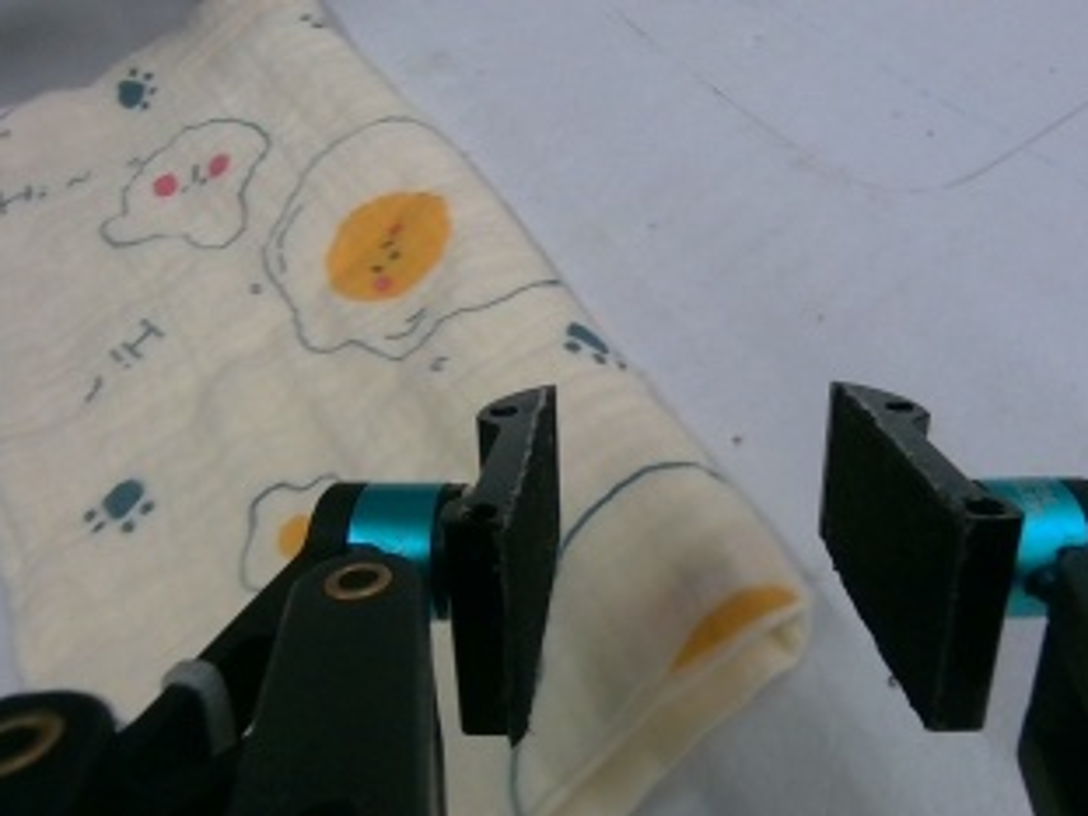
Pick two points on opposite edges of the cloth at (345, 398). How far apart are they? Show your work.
True span ~ 15.0 cm
Edges: (22, 662), (532, 246)
Span in pixels = sqrt((532 - 22)**2 + (662 - 246)**2) = 658 px
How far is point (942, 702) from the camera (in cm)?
7.5
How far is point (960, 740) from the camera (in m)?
0.124
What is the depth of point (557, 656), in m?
0.137
